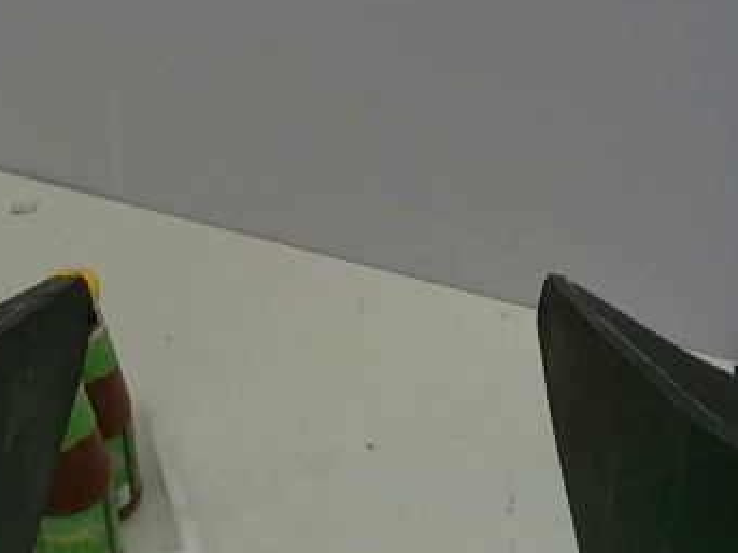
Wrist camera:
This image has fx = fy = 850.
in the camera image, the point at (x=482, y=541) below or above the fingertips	below
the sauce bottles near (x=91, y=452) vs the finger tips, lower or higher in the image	lower
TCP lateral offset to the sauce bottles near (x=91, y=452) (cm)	14 left
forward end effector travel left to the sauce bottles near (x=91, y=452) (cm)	11
